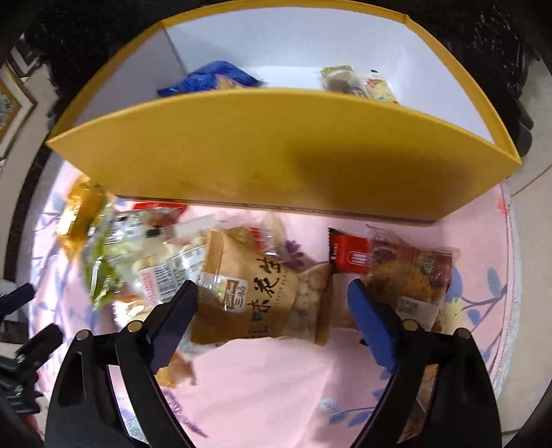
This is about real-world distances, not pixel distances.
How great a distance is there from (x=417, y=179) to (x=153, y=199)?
210mm

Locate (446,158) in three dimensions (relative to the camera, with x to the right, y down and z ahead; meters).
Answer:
(0.080, -0.031, 0.071)

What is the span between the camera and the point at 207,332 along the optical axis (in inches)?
4.06

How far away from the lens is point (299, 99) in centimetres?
6.3

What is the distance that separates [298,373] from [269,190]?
0.139 meters

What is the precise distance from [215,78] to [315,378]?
310mm

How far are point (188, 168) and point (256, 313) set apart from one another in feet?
0.306

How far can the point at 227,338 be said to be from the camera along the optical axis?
0.341ft

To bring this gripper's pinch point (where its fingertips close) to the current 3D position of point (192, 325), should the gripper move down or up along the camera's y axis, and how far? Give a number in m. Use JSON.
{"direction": "down", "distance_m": 0.019}

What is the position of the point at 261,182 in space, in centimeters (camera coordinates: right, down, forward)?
(-0.8, -2.6, 12.6)

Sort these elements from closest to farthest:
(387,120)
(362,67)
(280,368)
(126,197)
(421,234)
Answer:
(387,120) < (280,368) < (421,234) < (126,197) < (362,67)

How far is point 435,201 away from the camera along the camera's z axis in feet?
0.369

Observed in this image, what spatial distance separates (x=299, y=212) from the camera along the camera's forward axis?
168 mm

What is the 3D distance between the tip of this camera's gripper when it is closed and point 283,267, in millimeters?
14

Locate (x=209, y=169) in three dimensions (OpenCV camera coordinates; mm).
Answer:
(-37, -33, 117)

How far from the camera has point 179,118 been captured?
0.076m

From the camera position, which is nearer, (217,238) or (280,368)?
(217,238)

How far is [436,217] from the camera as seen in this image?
0.137m

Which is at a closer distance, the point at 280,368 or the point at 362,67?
the point at 280,368

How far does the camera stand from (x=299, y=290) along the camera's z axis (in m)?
0.126

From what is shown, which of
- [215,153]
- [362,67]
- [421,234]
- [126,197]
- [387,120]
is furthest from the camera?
[362,67]

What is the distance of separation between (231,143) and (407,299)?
0.440ft

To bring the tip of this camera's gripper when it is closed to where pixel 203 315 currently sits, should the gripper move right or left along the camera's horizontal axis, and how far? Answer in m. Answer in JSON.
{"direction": "left", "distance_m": 0.040}

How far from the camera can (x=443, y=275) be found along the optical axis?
0.116 metres

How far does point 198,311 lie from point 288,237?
0.092 meters

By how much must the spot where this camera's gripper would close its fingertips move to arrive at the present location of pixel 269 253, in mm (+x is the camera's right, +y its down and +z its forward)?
(-5, -15, 34)

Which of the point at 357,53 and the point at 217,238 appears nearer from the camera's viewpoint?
the point at 217,238
